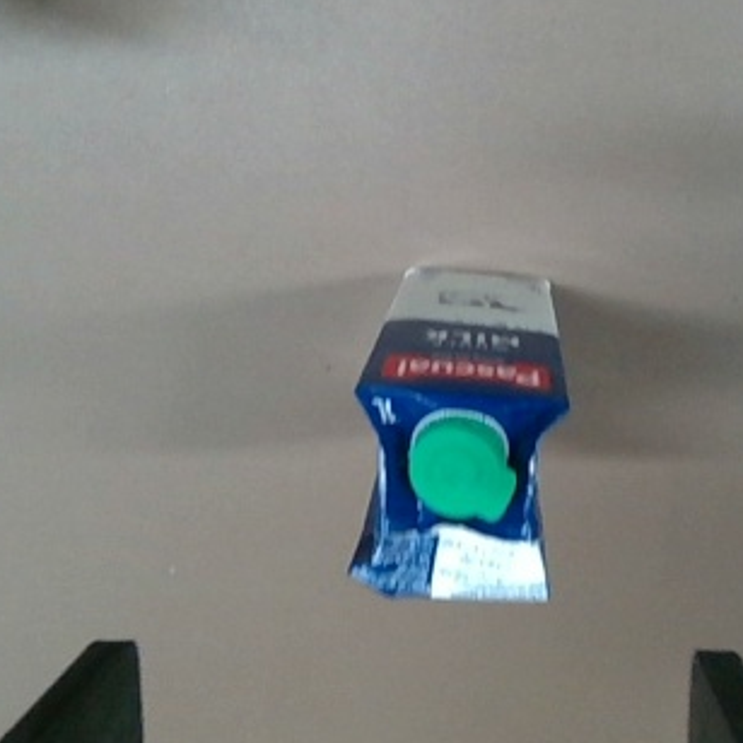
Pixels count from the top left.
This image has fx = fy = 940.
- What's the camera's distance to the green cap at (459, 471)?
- Roughly 30.1 cm from the viewpoint.
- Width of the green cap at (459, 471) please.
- Close to 3.4 cm.
